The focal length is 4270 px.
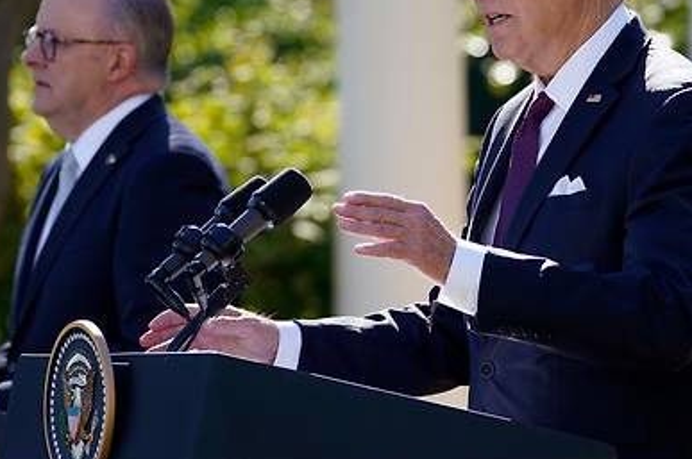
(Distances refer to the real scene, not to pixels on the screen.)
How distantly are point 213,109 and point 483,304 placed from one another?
1583 centimetres

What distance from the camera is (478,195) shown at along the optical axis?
315 inches

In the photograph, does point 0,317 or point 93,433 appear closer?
point 93,433

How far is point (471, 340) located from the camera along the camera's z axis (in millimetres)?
7818

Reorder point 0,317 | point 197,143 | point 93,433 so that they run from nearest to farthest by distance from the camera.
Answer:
point 93,433, point 197,143, point 0,317

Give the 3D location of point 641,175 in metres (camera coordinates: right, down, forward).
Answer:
(0.49, -0.09, 7.02)

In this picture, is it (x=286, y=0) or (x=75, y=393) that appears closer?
(x=75, y=393)

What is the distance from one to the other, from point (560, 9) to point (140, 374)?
4.55 feet

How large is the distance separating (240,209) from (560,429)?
69 cm

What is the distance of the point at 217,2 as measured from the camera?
4462 centimetres

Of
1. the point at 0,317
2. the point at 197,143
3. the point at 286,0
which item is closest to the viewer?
the point at 197,143

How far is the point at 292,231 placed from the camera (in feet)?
70.3

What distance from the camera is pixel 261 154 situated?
2242 centimetres

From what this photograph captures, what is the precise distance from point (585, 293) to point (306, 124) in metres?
17.1

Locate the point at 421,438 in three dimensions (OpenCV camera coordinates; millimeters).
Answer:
(112, 313, 6392)

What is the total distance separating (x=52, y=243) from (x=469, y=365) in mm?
2701

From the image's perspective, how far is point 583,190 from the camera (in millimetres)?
7207

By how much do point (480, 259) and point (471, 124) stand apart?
1838 inches

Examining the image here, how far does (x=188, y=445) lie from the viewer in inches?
240

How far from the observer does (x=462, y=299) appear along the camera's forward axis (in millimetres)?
6769

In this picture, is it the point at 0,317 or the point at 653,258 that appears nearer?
the point at 653,258

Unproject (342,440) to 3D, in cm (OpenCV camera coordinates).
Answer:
(-1, 31, 628)

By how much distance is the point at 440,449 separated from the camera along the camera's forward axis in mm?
6412
